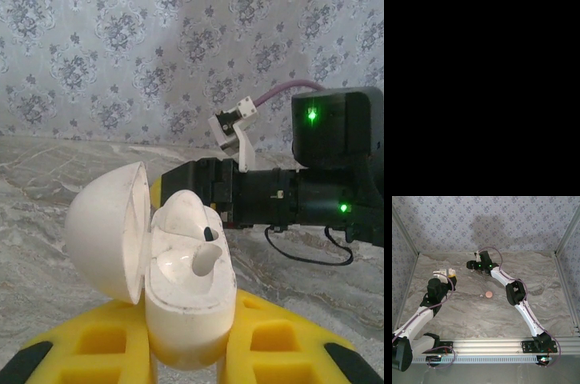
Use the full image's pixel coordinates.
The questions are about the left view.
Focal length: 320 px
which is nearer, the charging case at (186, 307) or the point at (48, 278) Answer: the charging case at (186, 307)
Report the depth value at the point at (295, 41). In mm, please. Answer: about 499 millimeters
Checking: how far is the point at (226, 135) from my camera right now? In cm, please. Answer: about 33.4 centimeters
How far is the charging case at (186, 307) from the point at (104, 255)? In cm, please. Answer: about 2.0 centimeters
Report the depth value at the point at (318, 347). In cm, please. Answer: about 6.1 centimeters
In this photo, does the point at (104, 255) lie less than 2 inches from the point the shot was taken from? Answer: no
